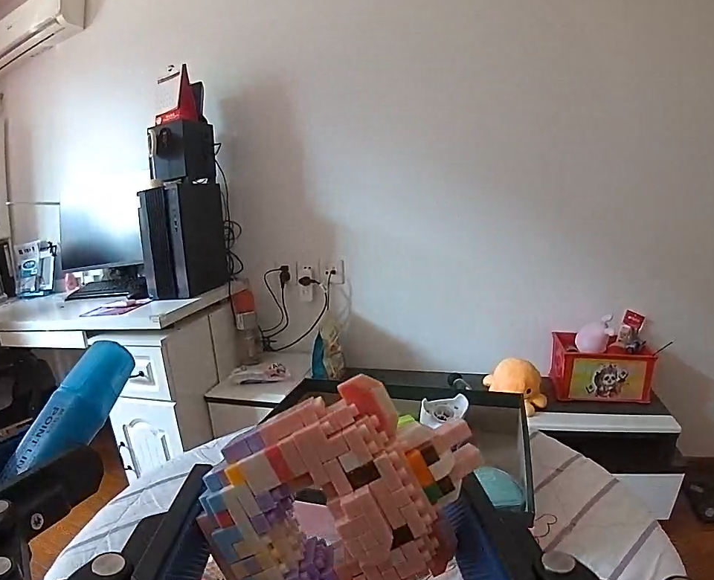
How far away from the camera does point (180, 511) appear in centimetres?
8.3

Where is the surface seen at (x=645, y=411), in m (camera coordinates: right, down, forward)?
(0.893, 0.333, 1.167)

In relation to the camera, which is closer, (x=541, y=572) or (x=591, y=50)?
(x=541, y=572)

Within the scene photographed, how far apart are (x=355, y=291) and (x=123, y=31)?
1.575 m

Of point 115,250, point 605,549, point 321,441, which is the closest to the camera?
point 321,441

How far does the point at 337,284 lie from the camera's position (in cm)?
161.1

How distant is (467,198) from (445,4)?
71.3cm

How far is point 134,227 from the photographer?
157.8 cm

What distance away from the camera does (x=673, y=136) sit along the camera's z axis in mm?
1261

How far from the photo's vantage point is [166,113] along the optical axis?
136.7 cm

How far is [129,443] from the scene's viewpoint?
1294mm

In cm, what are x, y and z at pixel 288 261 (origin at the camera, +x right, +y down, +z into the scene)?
(-24.5, -10.5, 163.7)

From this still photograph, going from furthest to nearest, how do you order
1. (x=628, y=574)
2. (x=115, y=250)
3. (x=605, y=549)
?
1. (x=115, y=250)
2. (x=605, y=549)
3. (x=628, y=574)

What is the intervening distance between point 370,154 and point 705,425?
163.7 cm

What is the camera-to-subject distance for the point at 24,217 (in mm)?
1938

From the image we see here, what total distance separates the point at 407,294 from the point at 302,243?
16.13 inches

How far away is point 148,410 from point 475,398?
1.075 meters

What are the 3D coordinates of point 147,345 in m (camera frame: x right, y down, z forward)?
(-0.588, 0.143, 1.190)

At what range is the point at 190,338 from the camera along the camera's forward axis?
131.2 cm

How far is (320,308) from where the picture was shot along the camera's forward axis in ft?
5.315

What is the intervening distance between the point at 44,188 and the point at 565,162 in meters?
2.277

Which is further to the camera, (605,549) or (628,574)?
(605,549)
